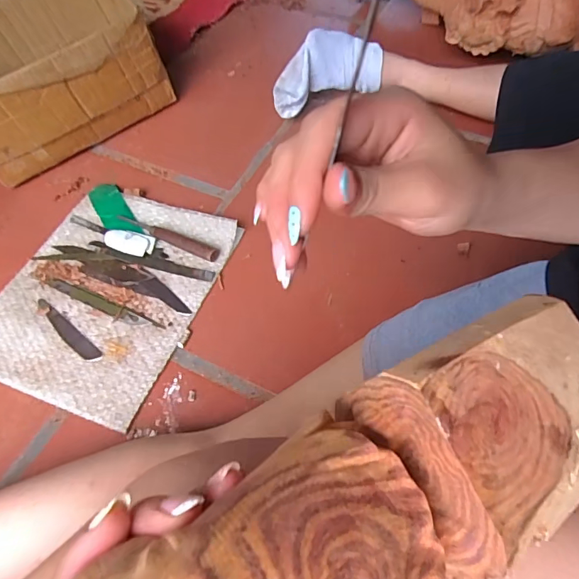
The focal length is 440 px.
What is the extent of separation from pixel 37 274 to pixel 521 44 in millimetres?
838

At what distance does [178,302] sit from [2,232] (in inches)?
13.42

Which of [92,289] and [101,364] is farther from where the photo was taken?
[92,289]

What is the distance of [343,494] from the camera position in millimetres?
140

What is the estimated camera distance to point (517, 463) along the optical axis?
156mm

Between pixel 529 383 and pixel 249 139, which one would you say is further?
pixel 249 139

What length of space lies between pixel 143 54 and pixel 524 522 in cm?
82.2

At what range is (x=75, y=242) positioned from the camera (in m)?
0.693

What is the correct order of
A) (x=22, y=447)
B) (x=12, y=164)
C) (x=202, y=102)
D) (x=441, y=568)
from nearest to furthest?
(x=441, y=568) → (x=22, y=447) → (x=12, y=164) → (x=202, y=102)

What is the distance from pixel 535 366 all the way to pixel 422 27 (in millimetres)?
914

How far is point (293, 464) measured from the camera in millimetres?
149

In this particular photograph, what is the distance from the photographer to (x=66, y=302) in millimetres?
636

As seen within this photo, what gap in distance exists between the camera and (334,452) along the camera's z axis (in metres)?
0.151

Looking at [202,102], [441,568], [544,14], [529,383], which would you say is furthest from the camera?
[202,102]

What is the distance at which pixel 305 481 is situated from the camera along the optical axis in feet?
0.463

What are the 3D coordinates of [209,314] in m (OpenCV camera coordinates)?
(-0.101, 0.032, 0.587)

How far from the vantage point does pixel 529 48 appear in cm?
68.2

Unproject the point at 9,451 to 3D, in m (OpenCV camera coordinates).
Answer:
(-0.319, 0.187, 0.550)

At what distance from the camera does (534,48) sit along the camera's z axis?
0.670 meters

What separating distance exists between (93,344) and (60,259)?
6.27 inches

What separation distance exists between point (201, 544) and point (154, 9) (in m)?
1.194

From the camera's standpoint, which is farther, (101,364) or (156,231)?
(156,231)

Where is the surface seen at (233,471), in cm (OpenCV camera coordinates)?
(-1.9, 6.6, 16.2)
